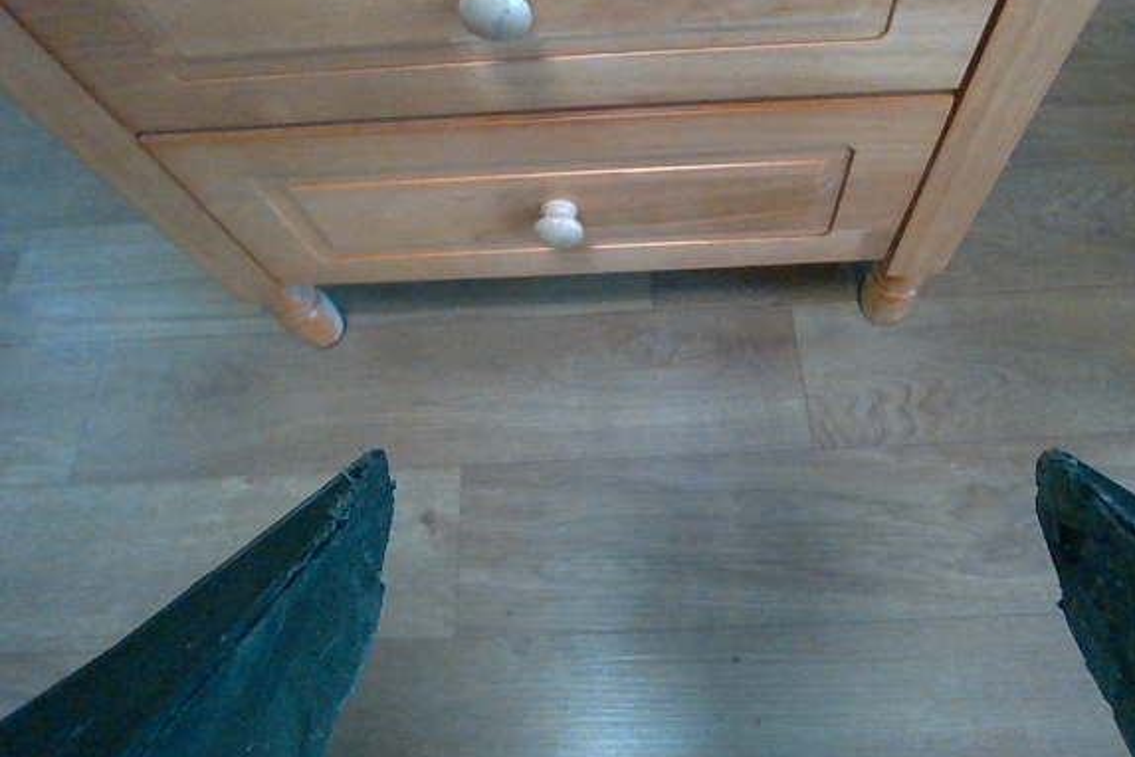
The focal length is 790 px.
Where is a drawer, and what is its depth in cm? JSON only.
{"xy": [745, 185], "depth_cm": 39.9}
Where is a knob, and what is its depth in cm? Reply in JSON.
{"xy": [496, 8], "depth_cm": 27.0}
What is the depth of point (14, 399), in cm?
58.7
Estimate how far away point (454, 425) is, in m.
0.557
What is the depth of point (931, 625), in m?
0.478
